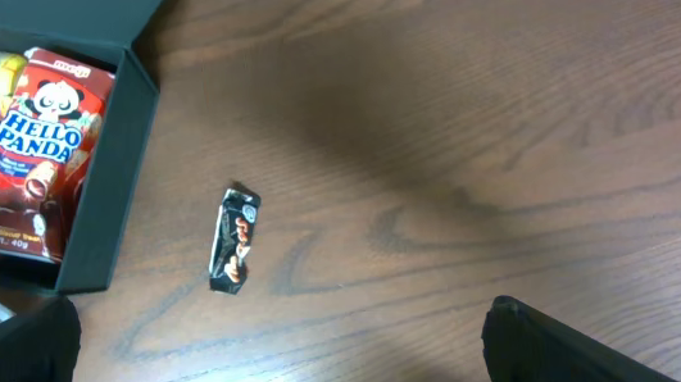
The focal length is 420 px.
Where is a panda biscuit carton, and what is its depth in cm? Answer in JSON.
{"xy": [17, 212], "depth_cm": 25.9}
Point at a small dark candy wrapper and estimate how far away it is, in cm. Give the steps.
Pixel: (241, 203)
Opposite edges: (224, 291), (242, 191)
Apparent size = sqrt((242 - 224)**2 + (291 - 191)**2) = 102 px
Actual size ~ 8.2 cm
Depth = focal length * actual size / apparent size = 420 * 8.2 / 102 = 33.8 cm
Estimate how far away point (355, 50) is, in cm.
39.5
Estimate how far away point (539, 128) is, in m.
0.378
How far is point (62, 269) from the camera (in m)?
0.263
